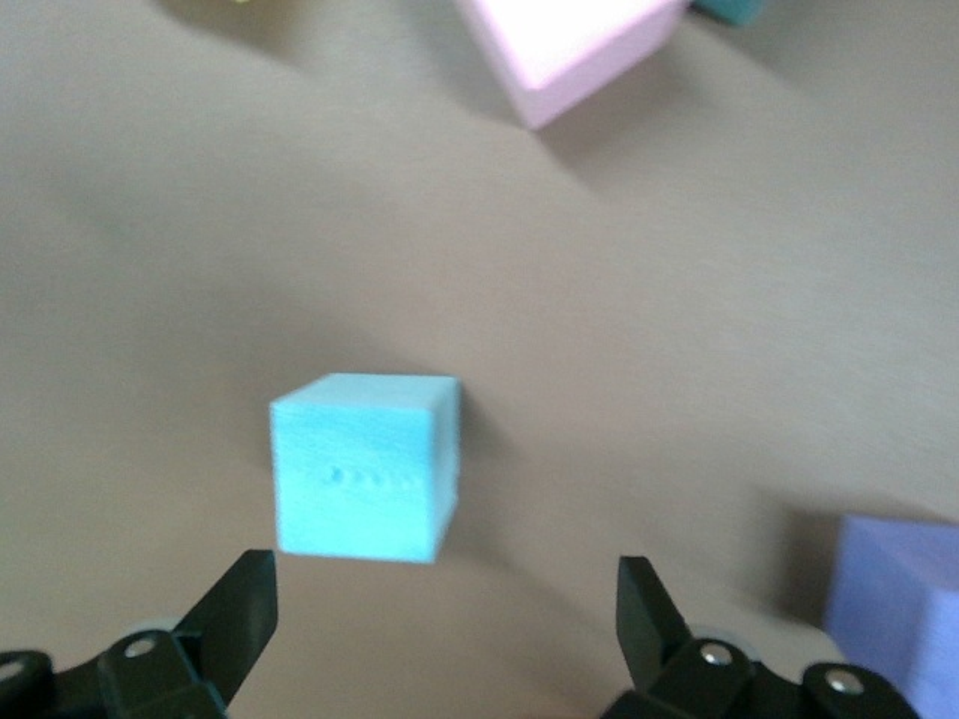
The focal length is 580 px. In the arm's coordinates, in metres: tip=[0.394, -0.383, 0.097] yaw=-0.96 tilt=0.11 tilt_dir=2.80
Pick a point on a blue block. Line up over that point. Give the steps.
Blue block: at (364, 442)
Going straight down, the gripper lands at: (482, 466)
Error right in the image ≈ -0.035 m
Error up in the image ≈ 0.028 m
Image right, in the arm's axes = (cos(yaw), sin(yaw)) = (cos(-0.96), sin(-0.96)) = (0.574, -0.819)
Image up, in the arm's axes = (-sin(yaw), cos(yaw)) = (0.819, 0.574)
Move = error right × image right + error up × image up = -0.035 × (0.574, -0.819) + 0.028 × (0.819, 0.574) = (0.003, 0.045) m
New position = tip + move = (0.394, -0.383) + (0.003, 0.045) = (0.397, -0.338) m
Distance to move = √(0.003² + 0.045²) = 0.045 m
Lined up to begin with (within 0.02 m)? 0.045 ≥ 0.02, so no
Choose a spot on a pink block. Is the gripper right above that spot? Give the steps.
Pink block: at (555, 51)
Going straight down, the gripper lands at: (482, 466)
Error right in the image ≈ 0.033 m
Error up in the image ≈ 0.155 m
Image right, in the arm's axes = (cos(yaw), sin(yaw)) = (cos(-0.96), sin(-0.96)) = (0.574, -0.819)
Image up, in the arm's axes = (-sin(yaw), cos(yaw)) = (0.819, 0.574)
Move = error right × image right + error up × image up = 0.033 × (0.574, -0.819) + 0.155 × (0.819, 0.574) = (0.146, 0.062) m
New position = tip + move = (0.394, -0.383) + (0.146, 0.062) = (0.540, -0.321) m
Distance to move = √(0.146² + 0.062²) = 0.159 m
Lined up (within 0.02 m)? 0.159 ≥ 0.02, so no
